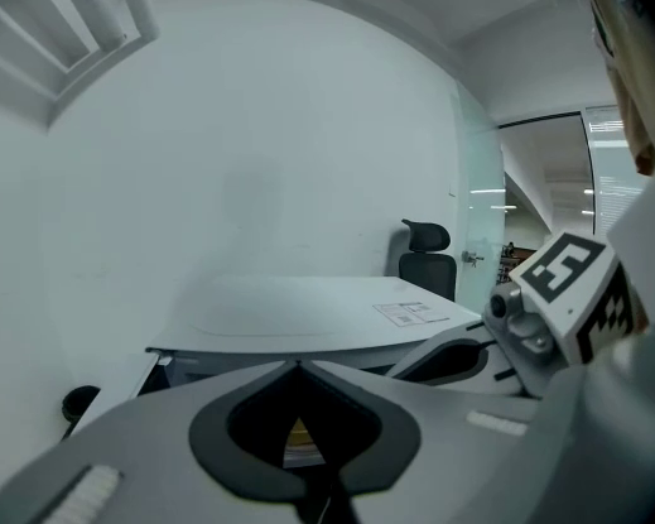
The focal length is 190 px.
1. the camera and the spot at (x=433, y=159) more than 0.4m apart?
yes
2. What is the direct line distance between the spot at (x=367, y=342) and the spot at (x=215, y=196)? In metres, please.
Roughly 0.731m.
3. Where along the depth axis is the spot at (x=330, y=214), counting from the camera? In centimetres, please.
84.4cm or so.
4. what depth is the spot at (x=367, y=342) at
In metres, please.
The camera is 0.179m from the spot at (x=367, y=342).
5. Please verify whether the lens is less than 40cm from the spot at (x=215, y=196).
no
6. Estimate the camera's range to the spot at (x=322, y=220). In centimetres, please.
Depth: 83.4cm.
